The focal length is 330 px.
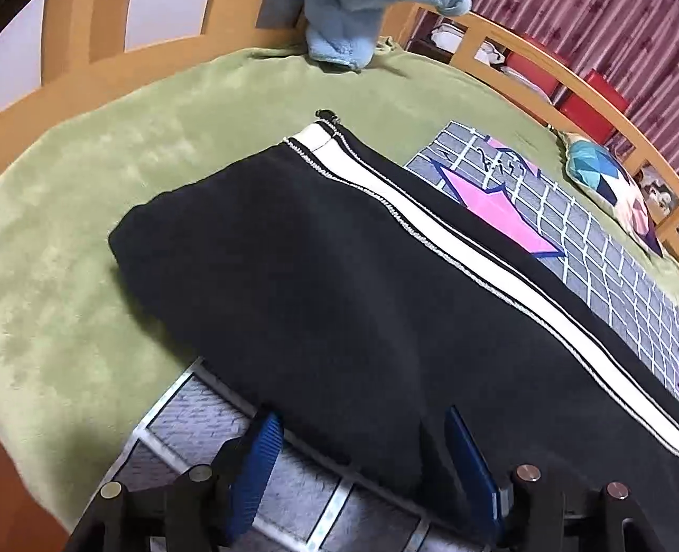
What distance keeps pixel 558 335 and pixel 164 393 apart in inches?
10.14

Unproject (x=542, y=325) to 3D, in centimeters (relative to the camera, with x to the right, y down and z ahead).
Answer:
(15.0, 3.2, 20.5)

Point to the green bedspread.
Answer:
(78, 169)

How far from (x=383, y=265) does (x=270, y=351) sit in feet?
0.28

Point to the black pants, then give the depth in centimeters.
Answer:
[327,297], 15.0 centimeters

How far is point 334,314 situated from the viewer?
0.480ft

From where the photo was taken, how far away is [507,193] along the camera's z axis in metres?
0.36

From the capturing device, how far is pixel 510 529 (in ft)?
0.17

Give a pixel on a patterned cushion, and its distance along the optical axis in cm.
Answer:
[606, 181], 55.5 cm

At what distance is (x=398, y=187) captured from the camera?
24.5 cm

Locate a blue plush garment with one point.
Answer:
(369, 6)

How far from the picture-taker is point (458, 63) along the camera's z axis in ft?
2.78

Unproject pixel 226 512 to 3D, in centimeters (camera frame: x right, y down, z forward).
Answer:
(-2.8, 5.4, 5.8)

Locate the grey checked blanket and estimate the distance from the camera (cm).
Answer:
(347,546), 10.0 cm

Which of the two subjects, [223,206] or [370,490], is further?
[223,206]

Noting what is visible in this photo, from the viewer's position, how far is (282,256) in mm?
156

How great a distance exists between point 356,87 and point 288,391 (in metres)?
0.49

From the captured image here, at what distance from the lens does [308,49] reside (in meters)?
0.51

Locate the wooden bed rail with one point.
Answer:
(570, 81)

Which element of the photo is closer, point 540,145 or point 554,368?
point 554,368

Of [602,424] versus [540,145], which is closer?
[602,424]

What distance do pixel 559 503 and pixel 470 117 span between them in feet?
2.26

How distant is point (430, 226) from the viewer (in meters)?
0.23
